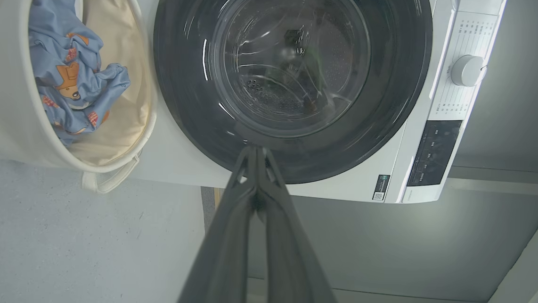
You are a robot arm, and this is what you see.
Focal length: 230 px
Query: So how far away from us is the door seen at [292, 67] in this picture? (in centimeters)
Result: 48.7 cm.
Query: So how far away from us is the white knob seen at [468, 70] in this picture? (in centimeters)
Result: 41.2 cm.
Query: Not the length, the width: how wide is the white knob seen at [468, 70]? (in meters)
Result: 0.059 m.
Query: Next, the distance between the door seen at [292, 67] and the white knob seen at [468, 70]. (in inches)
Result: 12.9 in.
